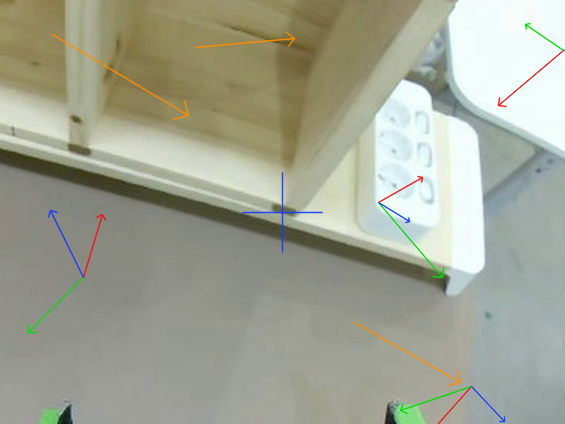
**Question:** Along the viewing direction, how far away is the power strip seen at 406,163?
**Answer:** 21.0 inches, roughly.

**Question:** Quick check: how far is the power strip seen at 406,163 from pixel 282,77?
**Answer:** Looks like 5.9 inches.

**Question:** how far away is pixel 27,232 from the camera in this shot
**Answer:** Pixel 27,232 sits about 18.8 inches away.

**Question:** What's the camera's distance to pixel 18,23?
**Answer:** About 19.5 inches from the camera.

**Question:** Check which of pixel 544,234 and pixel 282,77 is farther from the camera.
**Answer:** Pixel 544,234 is further away.

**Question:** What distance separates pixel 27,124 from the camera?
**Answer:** I'd estimate 17.8 inches.

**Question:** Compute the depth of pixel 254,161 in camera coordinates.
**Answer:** It's roughly 19.9 inches from the lens.

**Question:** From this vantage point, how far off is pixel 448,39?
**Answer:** Roughly 32.6 inches.

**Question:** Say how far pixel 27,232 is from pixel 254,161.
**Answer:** It's about 8.6 inches.

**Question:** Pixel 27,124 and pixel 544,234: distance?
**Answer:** The distance is about 75.9 inches.

